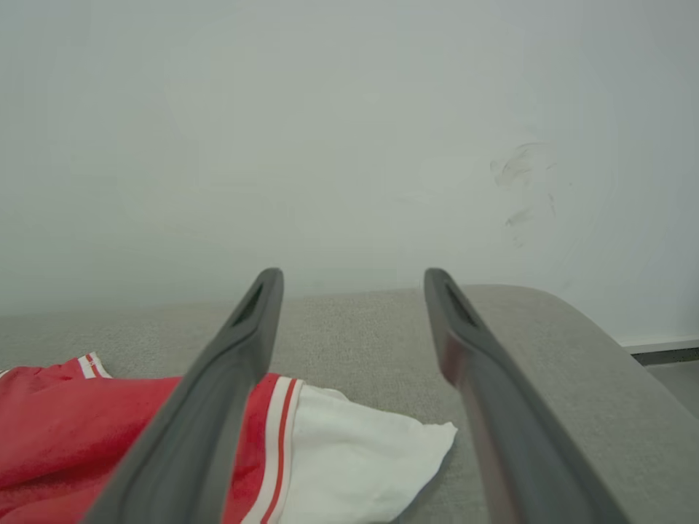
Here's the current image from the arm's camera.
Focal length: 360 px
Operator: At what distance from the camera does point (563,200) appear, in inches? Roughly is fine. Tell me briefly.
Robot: The camera is separated from point (563,200) by 23 in.
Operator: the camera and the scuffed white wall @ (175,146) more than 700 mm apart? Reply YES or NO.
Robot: NO
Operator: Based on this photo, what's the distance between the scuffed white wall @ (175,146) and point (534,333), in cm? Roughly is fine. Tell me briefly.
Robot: Measured in 3D, the distance from the scuffed white wall @ (175,146) to point (534,333) is 53 cm.
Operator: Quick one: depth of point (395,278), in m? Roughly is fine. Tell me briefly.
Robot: Along the camera's viewing axis, point (395,278) is 0.63 m out.
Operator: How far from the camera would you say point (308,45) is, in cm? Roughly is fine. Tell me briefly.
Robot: Seen from the camera, point (308,45) lies at a depth of 47 cm.
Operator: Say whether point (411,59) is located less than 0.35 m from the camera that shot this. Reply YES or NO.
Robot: NO
